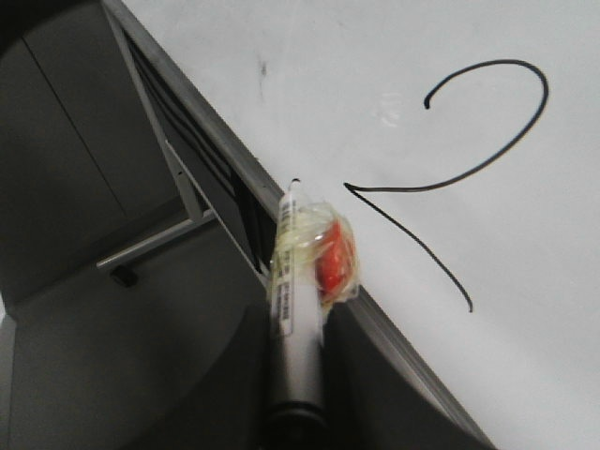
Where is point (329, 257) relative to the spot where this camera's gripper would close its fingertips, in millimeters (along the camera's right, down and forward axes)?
(7, -19, 18)

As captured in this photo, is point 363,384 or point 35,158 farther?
point 35,158

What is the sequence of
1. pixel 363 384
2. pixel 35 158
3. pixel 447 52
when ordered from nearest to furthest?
pixel 363 384, pixel 447 52, pixel 35 158

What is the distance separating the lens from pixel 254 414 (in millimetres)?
70

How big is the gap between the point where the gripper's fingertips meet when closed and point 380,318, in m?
0.157

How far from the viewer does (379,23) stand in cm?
29.3

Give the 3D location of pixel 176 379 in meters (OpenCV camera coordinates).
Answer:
(-0.308, 0.398, 1.121)

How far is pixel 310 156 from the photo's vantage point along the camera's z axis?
0.316 metres

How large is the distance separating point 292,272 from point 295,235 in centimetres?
1.9

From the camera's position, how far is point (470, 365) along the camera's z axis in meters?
0.231

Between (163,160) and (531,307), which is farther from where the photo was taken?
(163,160)

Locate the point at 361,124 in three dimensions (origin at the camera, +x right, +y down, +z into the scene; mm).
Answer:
(37, -58, 292)

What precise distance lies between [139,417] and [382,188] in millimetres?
1033

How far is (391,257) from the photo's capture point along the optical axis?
0.267 m

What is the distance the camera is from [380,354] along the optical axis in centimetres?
8.8

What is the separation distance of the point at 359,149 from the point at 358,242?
59 millimetres

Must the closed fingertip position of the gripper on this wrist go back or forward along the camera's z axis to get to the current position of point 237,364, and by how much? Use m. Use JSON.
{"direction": "back", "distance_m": 0.033}

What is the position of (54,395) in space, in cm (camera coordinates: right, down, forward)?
(-61.4, 44.4, 114.3)

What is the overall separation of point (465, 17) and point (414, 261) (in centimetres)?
13.7

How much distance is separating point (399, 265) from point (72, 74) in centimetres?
86.7

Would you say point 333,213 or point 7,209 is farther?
point 7,209

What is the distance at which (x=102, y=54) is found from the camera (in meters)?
0.889

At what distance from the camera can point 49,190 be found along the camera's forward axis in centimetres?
111.0

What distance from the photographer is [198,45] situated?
0.421 meters

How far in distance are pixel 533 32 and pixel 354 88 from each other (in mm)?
107

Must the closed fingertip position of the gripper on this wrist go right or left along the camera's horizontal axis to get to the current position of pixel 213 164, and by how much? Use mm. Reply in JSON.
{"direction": "left", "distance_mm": 124}

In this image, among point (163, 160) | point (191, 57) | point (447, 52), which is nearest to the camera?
point (447, 52)
